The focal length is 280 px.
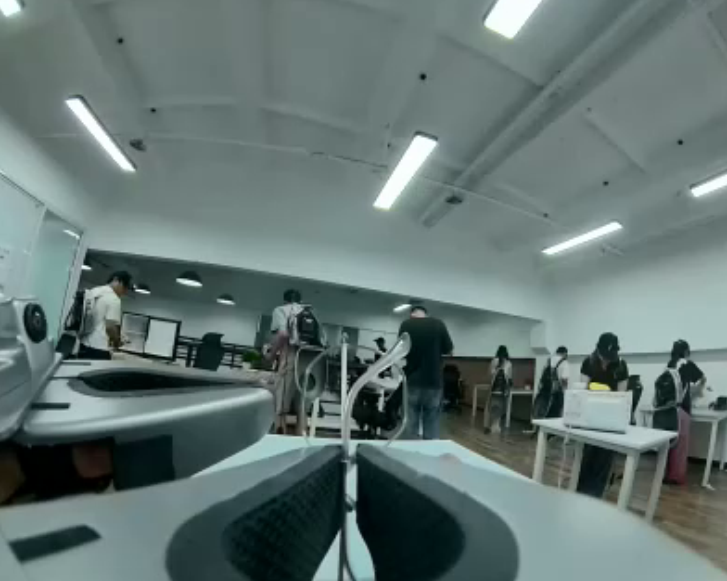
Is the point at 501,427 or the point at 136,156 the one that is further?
the point at 501,427

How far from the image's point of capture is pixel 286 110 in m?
2.694

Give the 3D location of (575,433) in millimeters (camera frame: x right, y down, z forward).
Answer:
(1365, 883, 1413)

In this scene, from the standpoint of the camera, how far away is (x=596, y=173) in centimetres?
262.7

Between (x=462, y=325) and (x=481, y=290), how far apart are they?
192.8cm

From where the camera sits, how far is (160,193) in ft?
11.211

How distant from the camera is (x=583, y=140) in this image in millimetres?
2281

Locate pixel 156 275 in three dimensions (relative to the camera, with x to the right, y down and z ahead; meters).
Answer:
(-4.105, -0.349, 4.779)

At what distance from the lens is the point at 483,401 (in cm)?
548.0

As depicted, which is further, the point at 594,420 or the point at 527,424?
the point at 527,424

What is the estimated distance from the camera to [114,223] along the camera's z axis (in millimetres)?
3187

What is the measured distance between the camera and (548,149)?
100.86 inches

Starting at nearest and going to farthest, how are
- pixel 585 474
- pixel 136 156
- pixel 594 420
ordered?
pixel 594 420 < pixel 585 474 < pixel 136 156

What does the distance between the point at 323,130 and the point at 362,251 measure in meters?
1.725

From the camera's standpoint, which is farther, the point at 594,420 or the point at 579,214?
the point at 579,214

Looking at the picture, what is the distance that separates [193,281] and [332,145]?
348.0 centimetres

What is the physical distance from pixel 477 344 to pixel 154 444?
650.2 centimetres

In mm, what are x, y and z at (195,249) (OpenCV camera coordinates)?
(-2290, -586, 3461)

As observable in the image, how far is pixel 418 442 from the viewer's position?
3.794 ft

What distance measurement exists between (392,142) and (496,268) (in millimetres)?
2849

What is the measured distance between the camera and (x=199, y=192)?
11.708 feet

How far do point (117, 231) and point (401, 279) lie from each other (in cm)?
426.1

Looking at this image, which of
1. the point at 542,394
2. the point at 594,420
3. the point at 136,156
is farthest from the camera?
the point at 542,394
